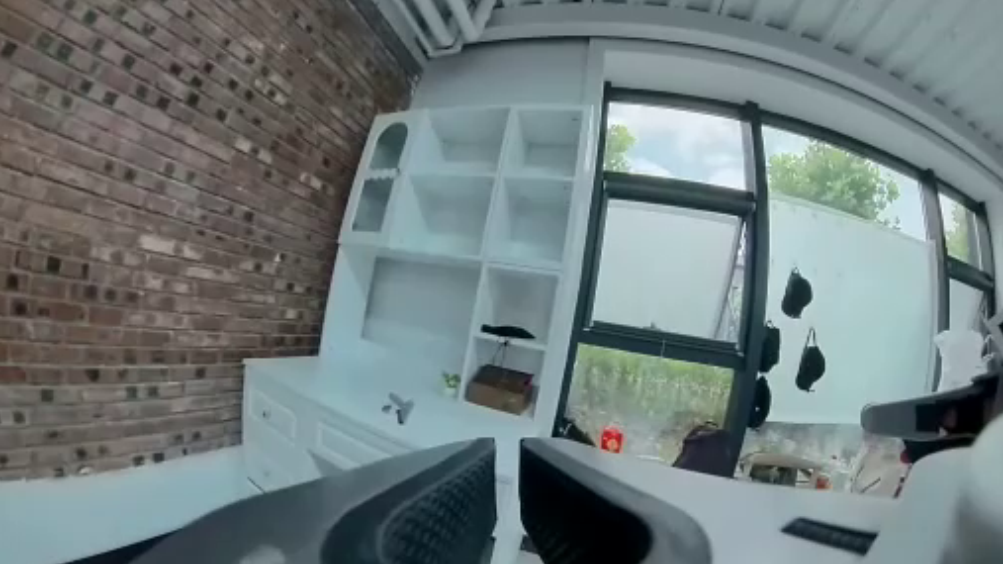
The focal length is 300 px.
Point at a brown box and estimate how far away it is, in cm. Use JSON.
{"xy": [497, 388], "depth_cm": 95.1}
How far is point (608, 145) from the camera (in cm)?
160.9
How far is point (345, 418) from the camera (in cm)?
68.6
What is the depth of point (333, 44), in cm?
99.0
